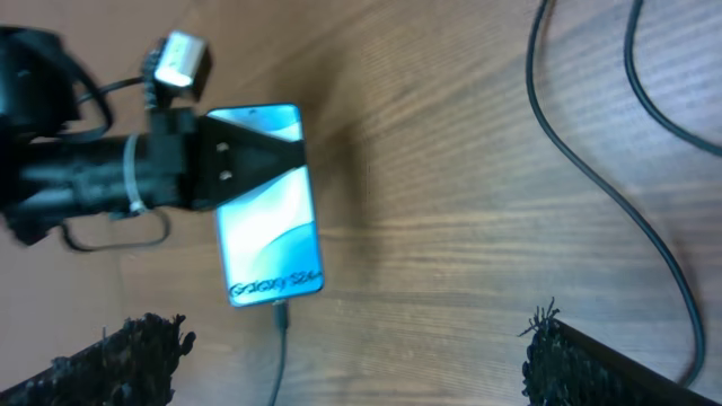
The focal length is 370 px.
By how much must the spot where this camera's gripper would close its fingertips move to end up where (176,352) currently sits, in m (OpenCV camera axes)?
(-0.047, 0.005, 0.001)

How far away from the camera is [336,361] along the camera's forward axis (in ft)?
1.406

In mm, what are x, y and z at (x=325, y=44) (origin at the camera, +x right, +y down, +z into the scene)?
(-36, -173, 403)

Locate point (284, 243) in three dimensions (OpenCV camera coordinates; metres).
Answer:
(-0.059, 0.034, 0.297)

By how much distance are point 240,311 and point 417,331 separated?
1.017 ft

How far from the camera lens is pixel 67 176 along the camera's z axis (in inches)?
9.58

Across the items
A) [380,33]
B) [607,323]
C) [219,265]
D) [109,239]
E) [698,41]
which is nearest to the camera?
[698,41]

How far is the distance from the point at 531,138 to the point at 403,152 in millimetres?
115

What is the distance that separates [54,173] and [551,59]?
0.355m

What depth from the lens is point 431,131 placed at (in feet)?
1.082

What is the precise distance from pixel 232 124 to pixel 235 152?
21 mm

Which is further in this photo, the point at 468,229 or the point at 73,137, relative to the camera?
the point at 468,229

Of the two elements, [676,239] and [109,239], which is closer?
[676,239]

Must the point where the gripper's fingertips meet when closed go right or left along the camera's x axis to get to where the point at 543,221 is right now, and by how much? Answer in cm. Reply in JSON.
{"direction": "right", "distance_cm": 14.1}

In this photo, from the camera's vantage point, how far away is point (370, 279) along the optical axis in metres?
0.388

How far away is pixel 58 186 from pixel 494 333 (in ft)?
1.131

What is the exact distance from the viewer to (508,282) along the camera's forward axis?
0.297 m

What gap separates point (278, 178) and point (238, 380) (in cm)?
42.6

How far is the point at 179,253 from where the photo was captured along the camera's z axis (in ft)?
2.193

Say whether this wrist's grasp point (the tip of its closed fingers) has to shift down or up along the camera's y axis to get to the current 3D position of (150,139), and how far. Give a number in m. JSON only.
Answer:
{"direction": "up", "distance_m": 0.076}

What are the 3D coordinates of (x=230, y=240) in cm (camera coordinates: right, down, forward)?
(-10.2, 3.2, 29.3)

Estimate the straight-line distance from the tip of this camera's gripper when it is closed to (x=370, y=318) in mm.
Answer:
311

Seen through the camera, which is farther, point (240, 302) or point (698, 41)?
point (240, 302)

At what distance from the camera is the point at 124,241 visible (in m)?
0.847

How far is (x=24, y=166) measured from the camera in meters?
0.239

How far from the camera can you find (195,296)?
2.106ft

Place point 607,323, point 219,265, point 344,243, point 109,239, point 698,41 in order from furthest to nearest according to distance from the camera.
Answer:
point 109,239, point 219,265, point 344,243, point 607,323, point 698,41
